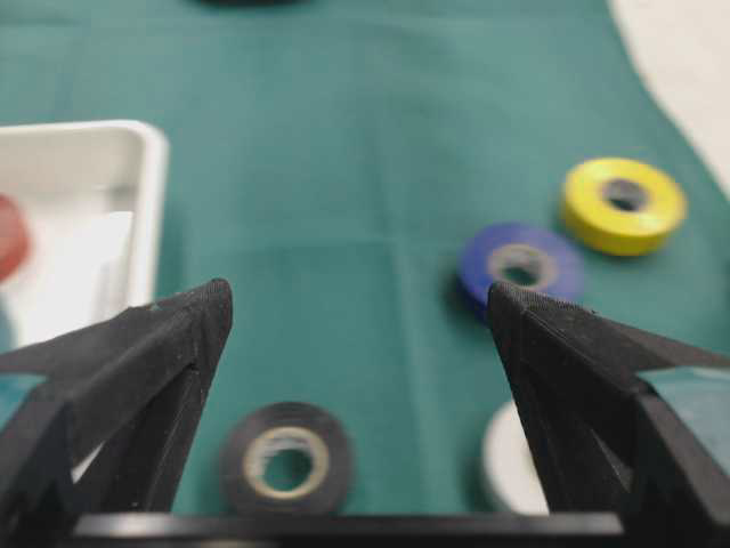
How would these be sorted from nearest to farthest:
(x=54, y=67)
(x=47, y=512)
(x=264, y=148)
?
(x=47, y=512) → (x=264, y=148) → (x=54, y=67)

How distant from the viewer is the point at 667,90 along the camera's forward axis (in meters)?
0.602

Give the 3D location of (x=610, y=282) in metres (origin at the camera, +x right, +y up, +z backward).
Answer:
(0.165, -0.009, -0.466)

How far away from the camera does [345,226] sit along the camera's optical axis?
1.608 ft

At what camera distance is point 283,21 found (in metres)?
0.648

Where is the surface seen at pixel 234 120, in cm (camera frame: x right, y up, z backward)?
(-9.2, 11.4, -55.8)

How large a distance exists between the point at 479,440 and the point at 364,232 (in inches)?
6.40

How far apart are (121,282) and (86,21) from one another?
1.017ft

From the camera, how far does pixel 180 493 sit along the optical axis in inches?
14.45

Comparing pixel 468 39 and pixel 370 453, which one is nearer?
pixel 370 453

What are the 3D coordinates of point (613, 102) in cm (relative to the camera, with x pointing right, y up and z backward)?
(21.1, 13.5, -58.9)

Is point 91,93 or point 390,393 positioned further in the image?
point 91,93

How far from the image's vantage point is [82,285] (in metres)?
0.449

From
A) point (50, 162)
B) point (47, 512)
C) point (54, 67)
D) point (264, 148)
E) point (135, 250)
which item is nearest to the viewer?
point (47, 512)

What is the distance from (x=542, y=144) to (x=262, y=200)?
21.8 cm

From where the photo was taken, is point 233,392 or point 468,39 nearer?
point 233,392

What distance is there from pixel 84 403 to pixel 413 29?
0.603 meters

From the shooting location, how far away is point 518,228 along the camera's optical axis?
47.0 centimetres

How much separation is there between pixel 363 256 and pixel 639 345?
1.193 ft

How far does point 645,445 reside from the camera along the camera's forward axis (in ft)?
0.296

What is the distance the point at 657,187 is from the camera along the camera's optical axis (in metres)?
0.496

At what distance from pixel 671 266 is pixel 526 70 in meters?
0.225

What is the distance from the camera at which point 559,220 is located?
0.503m
